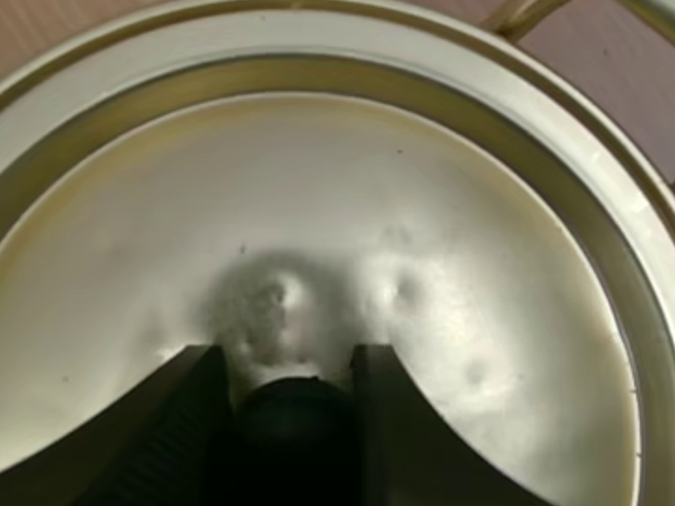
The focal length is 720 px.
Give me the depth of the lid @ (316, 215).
Close to 139 millimeters.

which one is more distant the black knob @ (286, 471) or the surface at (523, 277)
It's the surface at (523, 277).

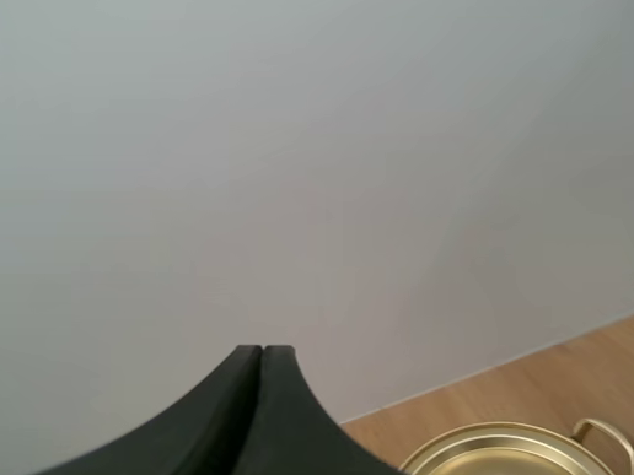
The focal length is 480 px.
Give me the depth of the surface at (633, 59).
Close to 424 millimeters.

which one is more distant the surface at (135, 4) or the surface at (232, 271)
It's the surface at (232, 271).

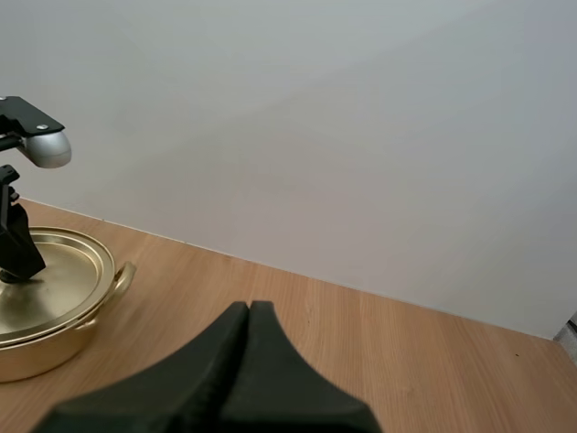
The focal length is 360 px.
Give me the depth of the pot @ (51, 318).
Close to 314 millimeters.

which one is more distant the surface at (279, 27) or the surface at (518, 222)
It's the surface at (518, 222).

